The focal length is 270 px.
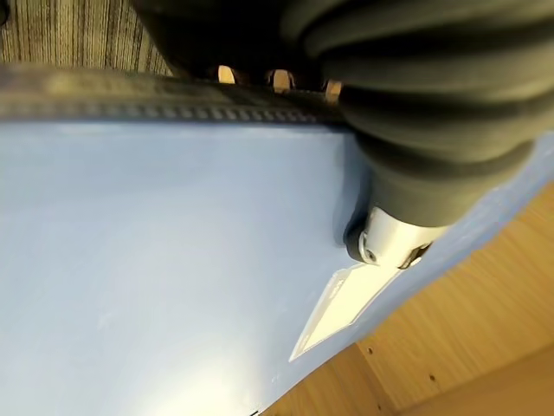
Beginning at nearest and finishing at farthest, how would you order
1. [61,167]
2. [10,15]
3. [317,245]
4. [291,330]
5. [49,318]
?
[61,167], [49,318], [317,245], [291,330], [10,15]

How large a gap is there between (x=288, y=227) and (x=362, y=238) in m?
0.028

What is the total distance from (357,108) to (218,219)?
4.4 centimetres

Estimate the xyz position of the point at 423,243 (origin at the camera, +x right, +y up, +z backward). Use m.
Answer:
(0.044, -0.007, -0.085)

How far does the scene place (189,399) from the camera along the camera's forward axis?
0.150 meters

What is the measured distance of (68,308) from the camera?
0.068 m

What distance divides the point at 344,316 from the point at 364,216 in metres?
0.112

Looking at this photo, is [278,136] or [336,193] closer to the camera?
[278,136]

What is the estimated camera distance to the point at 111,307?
0.074m

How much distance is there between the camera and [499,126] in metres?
0.048

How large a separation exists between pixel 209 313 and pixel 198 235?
4.1cm

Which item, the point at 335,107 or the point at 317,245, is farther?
the point at 317,245

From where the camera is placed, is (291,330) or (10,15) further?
(10,15)

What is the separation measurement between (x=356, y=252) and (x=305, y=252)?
0.063 feet

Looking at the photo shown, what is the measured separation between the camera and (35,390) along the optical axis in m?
0.081

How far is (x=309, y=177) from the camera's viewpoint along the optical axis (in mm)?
77

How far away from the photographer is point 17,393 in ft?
0.257

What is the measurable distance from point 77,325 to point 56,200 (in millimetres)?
42

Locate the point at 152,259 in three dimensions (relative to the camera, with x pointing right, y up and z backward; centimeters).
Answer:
(-3.4, -0.9, -7.0)

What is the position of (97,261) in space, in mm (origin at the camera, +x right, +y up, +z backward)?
(-43, -9, -63)

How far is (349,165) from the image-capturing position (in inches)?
3.19

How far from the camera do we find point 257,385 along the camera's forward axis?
19.8 cm

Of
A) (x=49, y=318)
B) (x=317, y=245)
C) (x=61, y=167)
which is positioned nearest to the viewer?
(x=61, y=167)
